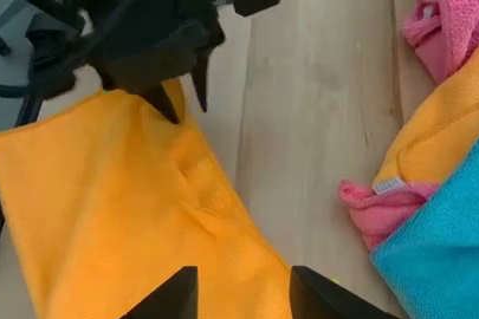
Question: Nearest to the fingers out of the orange microfiber towel at (125,212) and the yellow cloth at (457,112)?
Answer: orange microfiber towel

